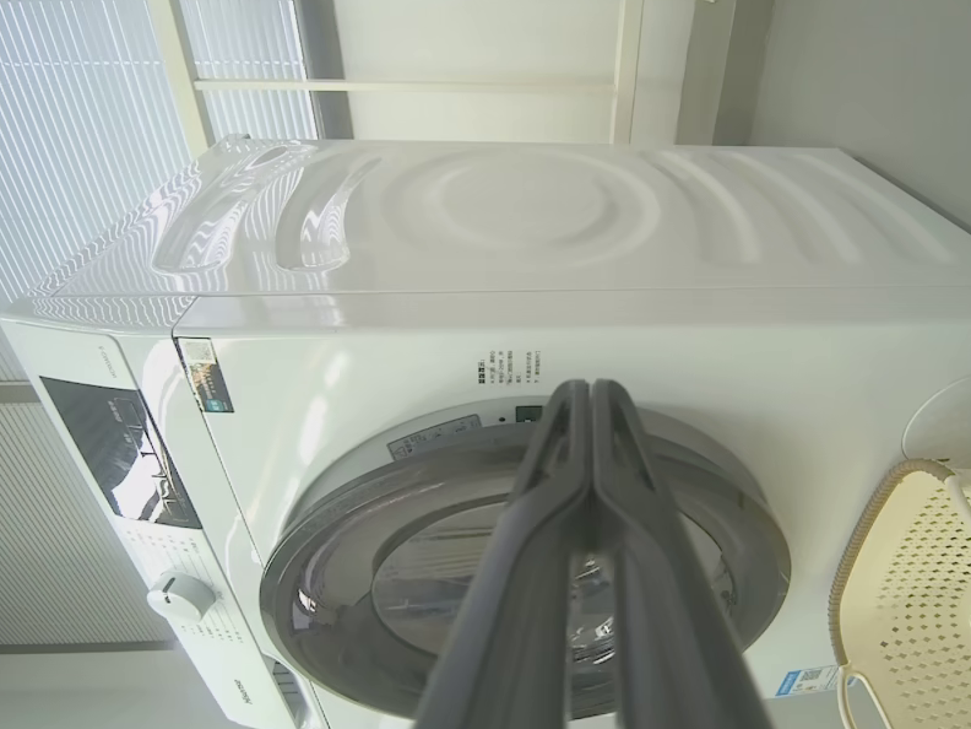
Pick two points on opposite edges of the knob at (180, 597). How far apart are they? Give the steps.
Actual span ≈ 5.9 cm
Opposite edges: (153, 584), (207, 611)
Span in the image = √((207 − 153)² + (611 − 584)²) = 60 px
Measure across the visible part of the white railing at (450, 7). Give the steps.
Actual span ≈ 94.2 cm
Opposite edges: (148, 7), (643, 7)
Span in the image = 643 − 148 = 495 px
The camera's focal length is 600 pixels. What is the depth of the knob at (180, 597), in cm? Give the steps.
Depth = focal length × actual span / span in the image = 600 × 5.9 / 60 = 59.0 cm
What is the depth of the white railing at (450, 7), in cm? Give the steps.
Depth = focal length × actual span / span in the image = 600 × 94.2 / 495 = 114.2 cm
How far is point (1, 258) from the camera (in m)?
1.464
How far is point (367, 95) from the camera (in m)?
1.329
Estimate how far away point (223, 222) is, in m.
0.562
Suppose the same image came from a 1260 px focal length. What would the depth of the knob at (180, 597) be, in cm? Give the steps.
Depth = focal length × actual span / span in the image = 1260 × 5.9 / 60 = 123.9 cm
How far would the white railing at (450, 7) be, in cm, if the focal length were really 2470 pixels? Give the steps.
Depth = focal length × actual span / span in the image = 2470 × 94.2 / 495 = 470.0 cm
